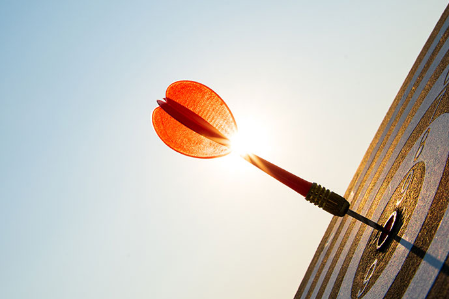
sensor-to-red dart at (x=213, y=135) distance = 19 cm.
